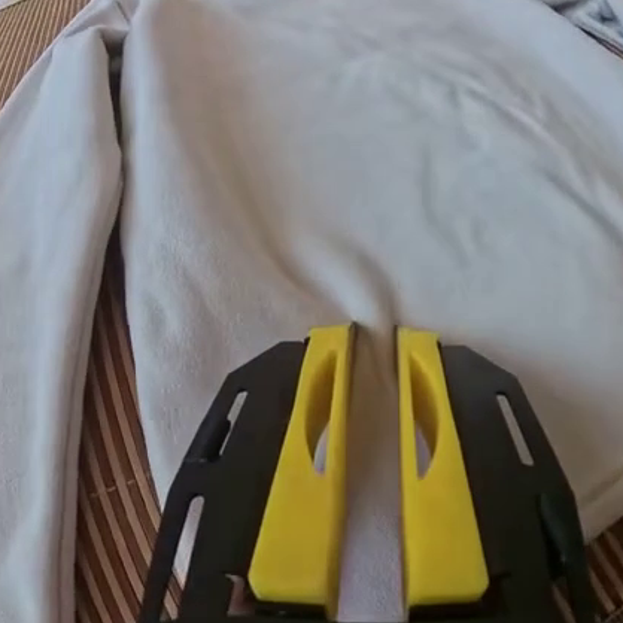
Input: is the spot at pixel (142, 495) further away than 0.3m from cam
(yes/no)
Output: no
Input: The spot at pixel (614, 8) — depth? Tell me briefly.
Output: The spot at pixel (614, 8) appears at a camera distance of 36.0cm.
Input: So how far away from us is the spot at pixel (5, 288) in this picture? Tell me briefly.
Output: The spot at pixel (5, 288) sits 19.5cm from the camera.
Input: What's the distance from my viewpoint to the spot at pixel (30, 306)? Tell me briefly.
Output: Relative to the camera, the spot at pixel (30, 306) sits at a depth of 18.9cm.
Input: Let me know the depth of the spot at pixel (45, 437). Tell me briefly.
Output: Seen from the camera, the spot at pixel (45, 437) lies at a depth of 15.5cm.
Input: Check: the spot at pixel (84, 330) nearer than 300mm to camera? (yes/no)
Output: yes
